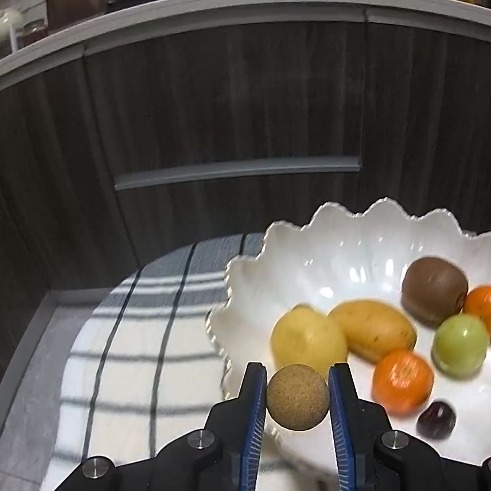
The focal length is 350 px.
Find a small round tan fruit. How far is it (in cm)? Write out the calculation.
Pixel: (297, 398)
Edges: (297, 364), (297, 431)
Apparent span = 431 − 364 = 67 px
True span ≈ 2.3 cm
Depth = focal length × true span / apparent span = 350 × 2.3 / 67 = 12.0 cm
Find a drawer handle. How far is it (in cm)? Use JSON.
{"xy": [238, 173], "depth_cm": 76.4}
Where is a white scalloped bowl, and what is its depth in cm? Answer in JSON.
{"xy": [359, 262], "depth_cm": 36.1}
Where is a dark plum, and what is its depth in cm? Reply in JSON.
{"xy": [436, 420], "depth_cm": 22.2}
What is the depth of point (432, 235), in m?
0.350
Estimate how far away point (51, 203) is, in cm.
76.6
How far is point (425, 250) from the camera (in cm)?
35.4
